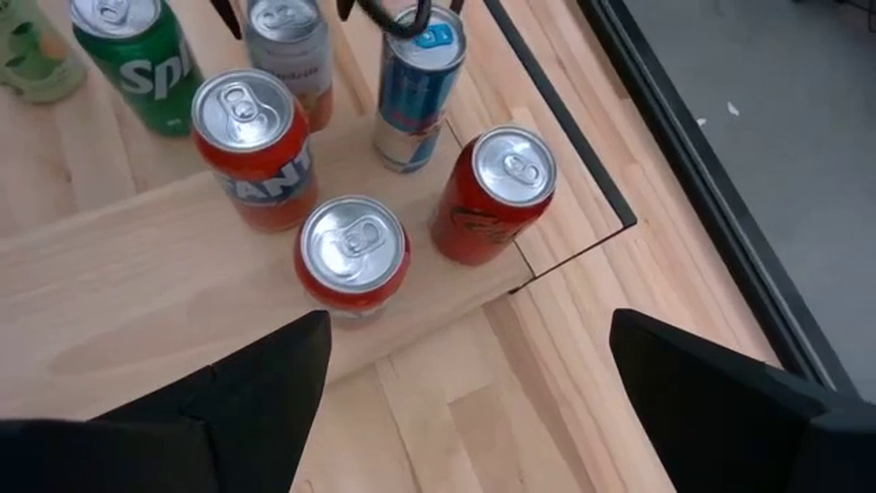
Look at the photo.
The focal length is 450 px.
What would it take, sideways and vertically, for the arm to point at the blue can at column 420, row 60? No need to be exact. -> You'd go 2 centimetres left and 7 centimetres up.
Of the red can at column 500, row 186 and the silver-topped can at column 351, row 244, which do my fingertips lie closer to? -> The nearer one: the silver-topped can.
Distance of the blue can at column 420, row 60 from the lens? No need to be exact. -> Estimated at 27 centimetres.
